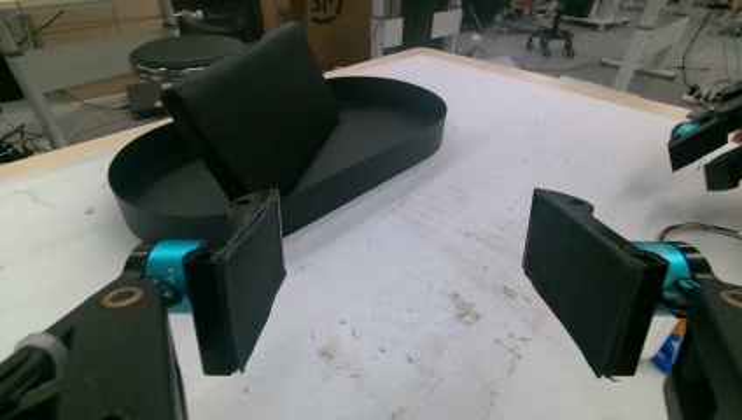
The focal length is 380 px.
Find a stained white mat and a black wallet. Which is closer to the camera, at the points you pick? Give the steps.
Stained white mat: pixel (438, 263), depth ≈ 23.0 cm
Black wallet: pixel (254, 105), depth ≈ 26.5 cm
Compare the depths: 23.0 < 26.5
Answer: stained white mat
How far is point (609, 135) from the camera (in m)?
0.387
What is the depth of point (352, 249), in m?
0.238
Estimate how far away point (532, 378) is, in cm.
17.1
